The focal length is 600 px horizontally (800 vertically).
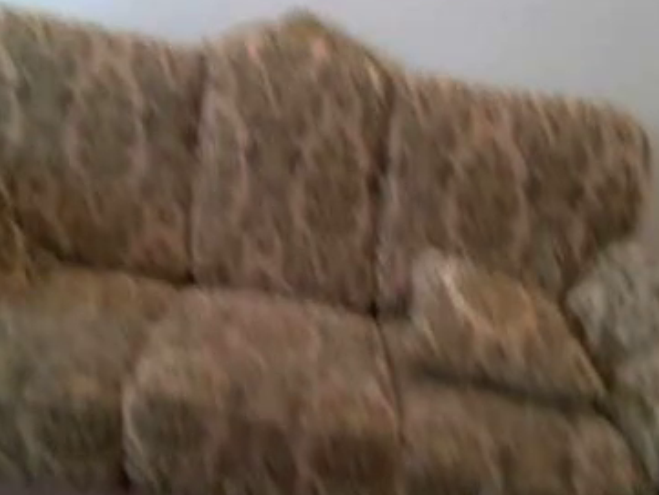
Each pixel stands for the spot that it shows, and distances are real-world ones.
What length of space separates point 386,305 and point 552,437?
0.604 m

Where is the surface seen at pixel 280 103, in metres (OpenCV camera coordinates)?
(-0.143, -0.304, 1.709)

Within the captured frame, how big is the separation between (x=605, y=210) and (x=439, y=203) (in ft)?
1.571

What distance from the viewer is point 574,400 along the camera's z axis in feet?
4.337

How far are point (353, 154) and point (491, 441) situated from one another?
767mm

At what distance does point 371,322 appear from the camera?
168.4cm

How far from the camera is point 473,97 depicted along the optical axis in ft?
5.743

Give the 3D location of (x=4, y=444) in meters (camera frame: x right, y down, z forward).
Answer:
(-0.645, 0.292, 1.110)

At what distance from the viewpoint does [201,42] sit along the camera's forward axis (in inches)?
77.37

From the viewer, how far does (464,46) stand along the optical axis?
1999mm

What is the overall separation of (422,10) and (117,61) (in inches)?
37.79

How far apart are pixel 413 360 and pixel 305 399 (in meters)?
0.315

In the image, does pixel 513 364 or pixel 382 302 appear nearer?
pixel 513 364

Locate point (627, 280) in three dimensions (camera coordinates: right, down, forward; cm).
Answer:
(77.0, 6.7, 157.8)

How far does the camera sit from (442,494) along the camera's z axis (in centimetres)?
115.3

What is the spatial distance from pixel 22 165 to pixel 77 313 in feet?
1.582

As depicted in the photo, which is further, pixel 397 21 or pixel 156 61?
pixel 397 21

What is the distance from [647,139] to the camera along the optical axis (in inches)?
69.11

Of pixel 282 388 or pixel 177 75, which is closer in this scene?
pixel 282 388

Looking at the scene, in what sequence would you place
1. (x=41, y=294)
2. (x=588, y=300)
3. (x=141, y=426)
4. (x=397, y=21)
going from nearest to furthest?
(x=141, y=426)
(x=41, y=294)
(x=588, y=300)
(x=397, y=21)

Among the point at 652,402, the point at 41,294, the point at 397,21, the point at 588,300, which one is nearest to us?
the point at 652,402

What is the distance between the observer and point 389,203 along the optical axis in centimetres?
173.9

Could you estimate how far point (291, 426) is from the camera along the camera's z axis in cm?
113.7
